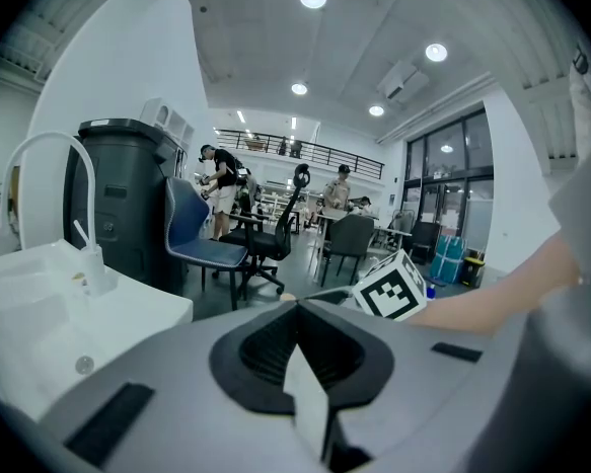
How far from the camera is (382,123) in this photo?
4538 millimetres

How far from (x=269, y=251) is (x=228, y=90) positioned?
21.143 feet

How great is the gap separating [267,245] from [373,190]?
19.181 ft

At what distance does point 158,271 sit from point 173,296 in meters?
0.586

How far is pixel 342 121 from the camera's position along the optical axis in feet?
15.573

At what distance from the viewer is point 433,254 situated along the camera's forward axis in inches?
112.45

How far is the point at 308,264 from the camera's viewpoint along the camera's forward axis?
2196mm

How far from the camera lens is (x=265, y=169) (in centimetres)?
519.4

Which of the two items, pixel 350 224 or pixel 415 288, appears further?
pixel 350 224

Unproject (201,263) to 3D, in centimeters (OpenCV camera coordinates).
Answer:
(-45.9, 13.8, 67.6)

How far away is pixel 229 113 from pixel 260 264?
656.8 cm

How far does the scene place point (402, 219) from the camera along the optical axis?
4.759 metres

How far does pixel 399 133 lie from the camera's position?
4.222 meters

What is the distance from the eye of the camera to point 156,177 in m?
0.555

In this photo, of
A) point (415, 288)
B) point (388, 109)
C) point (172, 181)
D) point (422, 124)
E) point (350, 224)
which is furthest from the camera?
point (388, 109)

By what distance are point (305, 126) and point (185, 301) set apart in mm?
6699

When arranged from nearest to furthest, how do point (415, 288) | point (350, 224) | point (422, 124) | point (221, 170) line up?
point (415, 288), point (350, 224), point (221, 170), point (422, 124)

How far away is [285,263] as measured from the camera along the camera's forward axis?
80.67 inches

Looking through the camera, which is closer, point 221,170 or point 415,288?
point 415,288

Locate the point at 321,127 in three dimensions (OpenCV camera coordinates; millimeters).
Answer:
(1016, -4193, 5007)

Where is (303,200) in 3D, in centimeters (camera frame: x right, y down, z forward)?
(28.8, -129.2, 529.1)

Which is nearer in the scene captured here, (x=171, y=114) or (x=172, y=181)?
(x=172, y=181)

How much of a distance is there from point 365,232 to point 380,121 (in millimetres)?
5972
